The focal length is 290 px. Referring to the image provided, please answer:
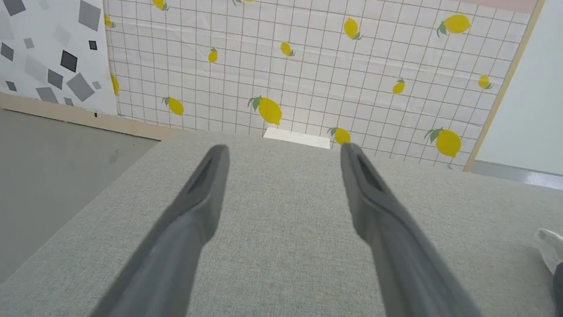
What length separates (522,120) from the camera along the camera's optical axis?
107.1 cm

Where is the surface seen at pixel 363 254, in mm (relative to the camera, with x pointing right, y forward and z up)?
(79, 294, -92)

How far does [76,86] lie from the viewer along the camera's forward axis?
106.6 centimetres

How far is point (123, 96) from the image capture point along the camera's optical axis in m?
1.059

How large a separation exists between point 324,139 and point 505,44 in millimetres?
586

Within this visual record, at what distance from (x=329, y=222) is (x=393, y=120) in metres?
0.730

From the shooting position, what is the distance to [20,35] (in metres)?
0.987

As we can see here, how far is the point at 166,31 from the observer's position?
0.914m

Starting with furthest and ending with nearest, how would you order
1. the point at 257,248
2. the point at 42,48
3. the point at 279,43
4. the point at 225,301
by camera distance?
the point at 42,48 > the point at 279,43 > the point at 257,248 > the point at 225,301

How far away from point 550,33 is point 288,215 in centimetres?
114.8

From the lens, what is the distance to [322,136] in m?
1.024

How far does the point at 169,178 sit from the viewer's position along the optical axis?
38.5 cm

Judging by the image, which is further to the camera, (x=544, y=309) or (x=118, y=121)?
(x=118, y=121)

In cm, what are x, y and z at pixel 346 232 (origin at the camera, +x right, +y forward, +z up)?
(6.7, 31.7, -7.7)

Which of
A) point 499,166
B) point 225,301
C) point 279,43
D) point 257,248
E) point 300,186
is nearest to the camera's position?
point 225,301

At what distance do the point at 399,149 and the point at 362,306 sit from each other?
0.839m

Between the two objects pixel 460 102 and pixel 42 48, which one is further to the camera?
pixel 42 48

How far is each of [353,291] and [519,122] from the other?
1.182 m

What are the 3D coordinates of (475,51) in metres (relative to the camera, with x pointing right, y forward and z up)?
(0.557, 0.823, 0.308)

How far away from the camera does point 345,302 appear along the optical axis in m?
0.250

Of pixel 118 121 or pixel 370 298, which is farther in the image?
pixel 118 121

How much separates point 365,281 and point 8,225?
919 millimetres

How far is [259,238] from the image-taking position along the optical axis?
301 millimetres
